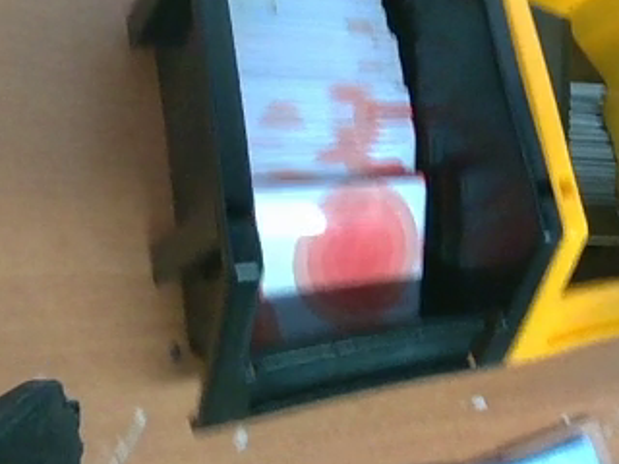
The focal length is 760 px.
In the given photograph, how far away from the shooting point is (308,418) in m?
0.285

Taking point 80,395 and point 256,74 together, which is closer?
point 80,395

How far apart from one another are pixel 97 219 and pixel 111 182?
0.047ft

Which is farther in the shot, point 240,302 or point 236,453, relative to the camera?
point 236,453

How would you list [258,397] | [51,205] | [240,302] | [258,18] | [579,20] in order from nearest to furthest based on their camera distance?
1. [240,302]
2. [258,397]
3. [51,205]
4. [258,18]
5. [579,20]

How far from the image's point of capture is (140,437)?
0.259 meters

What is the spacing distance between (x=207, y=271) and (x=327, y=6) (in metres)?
0.127

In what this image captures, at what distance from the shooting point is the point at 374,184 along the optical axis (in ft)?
0.925

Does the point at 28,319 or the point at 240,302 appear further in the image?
the point at 28,319

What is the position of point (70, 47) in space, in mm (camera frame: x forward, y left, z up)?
(280, 87, 68)

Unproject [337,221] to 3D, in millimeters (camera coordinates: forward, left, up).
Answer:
(276, -11, 4)

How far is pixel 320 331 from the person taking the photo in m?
0.280

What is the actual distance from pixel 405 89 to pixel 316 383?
12.6cm

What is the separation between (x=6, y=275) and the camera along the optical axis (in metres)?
0.253

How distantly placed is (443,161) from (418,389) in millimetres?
92

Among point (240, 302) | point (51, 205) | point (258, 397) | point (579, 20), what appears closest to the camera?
point (240, 302)

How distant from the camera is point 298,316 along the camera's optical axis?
275 millimetres

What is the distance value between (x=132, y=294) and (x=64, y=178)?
4.6 cm

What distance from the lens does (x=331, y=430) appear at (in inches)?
11.34

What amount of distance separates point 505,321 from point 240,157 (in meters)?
0.121

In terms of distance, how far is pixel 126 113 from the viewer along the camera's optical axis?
0.283 m

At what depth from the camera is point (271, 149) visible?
0.272 m

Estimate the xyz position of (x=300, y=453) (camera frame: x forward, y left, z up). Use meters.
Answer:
(0.281, 0.002, -0.078)
